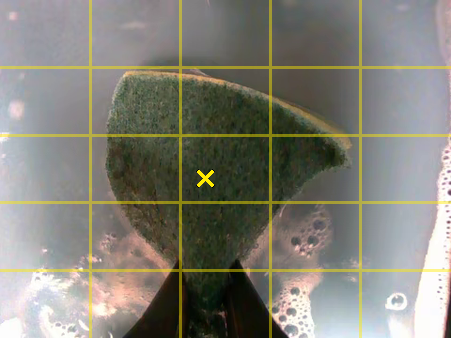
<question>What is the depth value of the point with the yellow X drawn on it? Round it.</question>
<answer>Around 0.08 meters</answer>
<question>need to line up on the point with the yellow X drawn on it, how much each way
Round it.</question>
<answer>Right 0.00 meters and up 0.03 meters</answer>
